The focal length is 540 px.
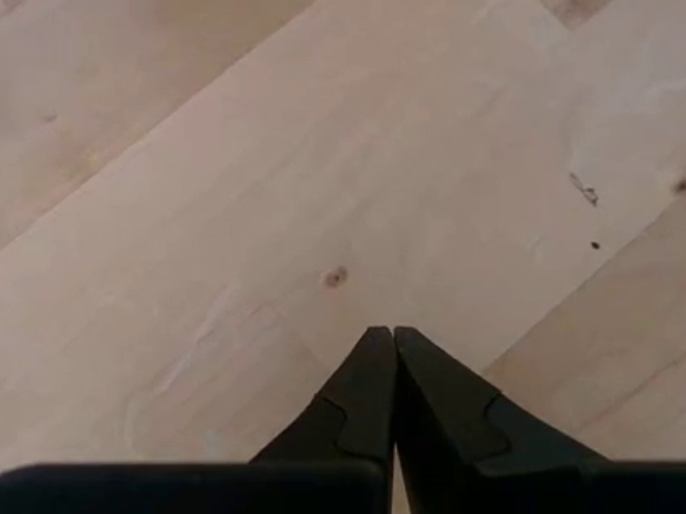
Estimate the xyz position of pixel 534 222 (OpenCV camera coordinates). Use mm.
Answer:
(45, -8, 126)

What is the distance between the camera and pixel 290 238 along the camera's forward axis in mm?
126

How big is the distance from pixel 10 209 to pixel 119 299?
0.035m

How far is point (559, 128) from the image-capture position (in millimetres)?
129

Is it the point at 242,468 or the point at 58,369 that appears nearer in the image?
the point at 242,468

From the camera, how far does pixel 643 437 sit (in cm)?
12.0

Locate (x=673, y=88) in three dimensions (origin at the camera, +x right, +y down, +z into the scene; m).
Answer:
(0.081, -0.041, 0.130)

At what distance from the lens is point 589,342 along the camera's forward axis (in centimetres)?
12.2

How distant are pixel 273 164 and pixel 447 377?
0.070 meters

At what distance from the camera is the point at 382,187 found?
0.417ft

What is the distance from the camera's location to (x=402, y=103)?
0.130m

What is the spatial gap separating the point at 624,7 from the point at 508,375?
96 mm

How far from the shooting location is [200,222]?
0.126 m

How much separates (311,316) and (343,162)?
0.037 meters

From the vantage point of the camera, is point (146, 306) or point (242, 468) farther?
point (146, 306)

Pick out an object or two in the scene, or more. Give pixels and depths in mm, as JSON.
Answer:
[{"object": "table", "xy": [381, 210], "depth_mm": 126}]

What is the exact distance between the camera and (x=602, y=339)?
12.2 cm
